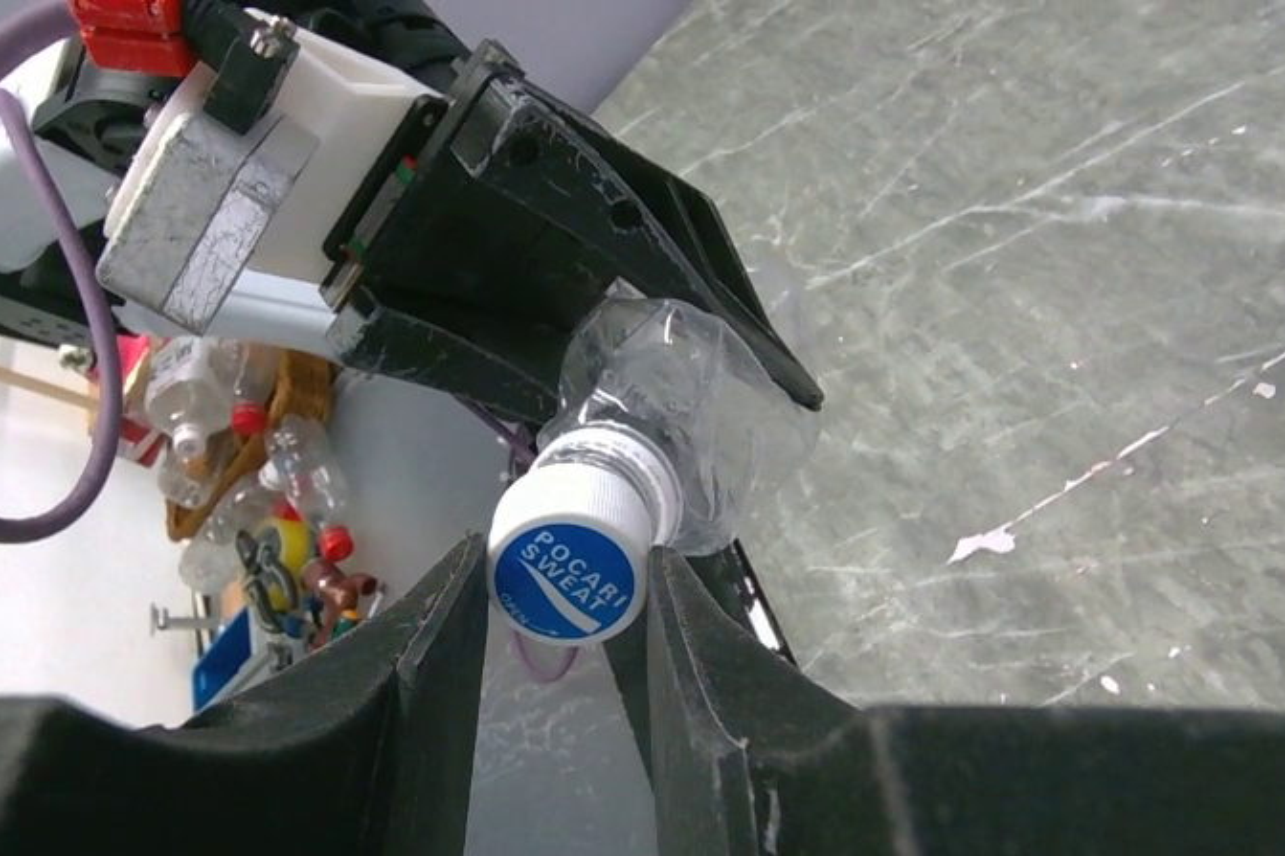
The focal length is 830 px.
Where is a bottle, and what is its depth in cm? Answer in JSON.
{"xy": [188, 397], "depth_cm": 86.1}
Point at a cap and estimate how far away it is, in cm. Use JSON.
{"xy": [571, 527], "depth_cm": 14.4}
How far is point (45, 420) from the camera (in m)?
3.048
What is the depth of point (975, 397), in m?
0.437
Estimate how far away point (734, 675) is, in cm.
8.8
